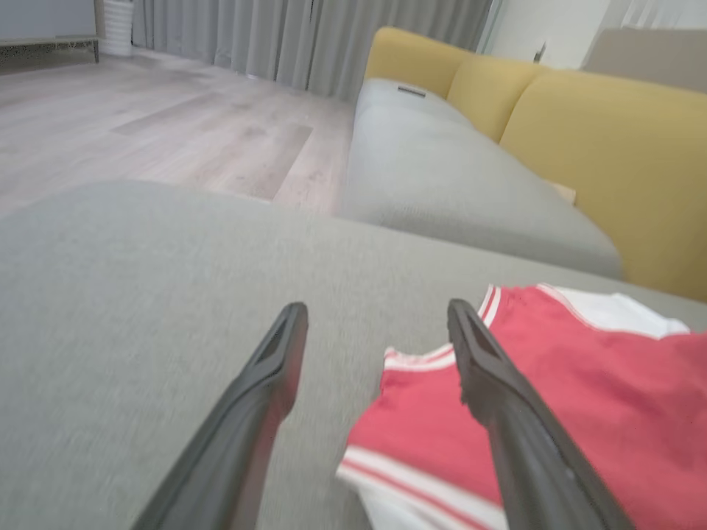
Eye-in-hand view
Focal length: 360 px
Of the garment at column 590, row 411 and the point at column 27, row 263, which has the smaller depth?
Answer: The garment at column 590, row 411.
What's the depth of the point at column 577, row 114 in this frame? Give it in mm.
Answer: 1078 millimeters.
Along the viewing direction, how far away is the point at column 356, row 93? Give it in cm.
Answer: 354.7 centimeters.
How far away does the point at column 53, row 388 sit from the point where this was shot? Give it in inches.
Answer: 7.4 inches.
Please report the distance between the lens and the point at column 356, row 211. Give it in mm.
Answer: 774 millimeters.
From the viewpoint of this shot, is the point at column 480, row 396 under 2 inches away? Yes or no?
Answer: No.
